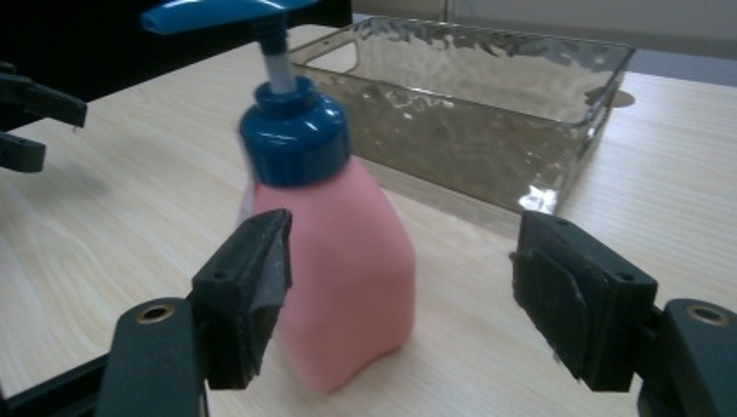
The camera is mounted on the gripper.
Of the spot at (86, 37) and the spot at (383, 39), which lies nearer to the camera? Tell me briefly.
The spot at (383, 39) is nearer the lens.
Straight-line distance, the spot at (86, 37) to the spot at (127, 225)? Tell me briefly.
Roughly 80.5 centimeters.
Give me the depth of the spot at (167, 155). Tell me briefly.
37.7 centimeters.
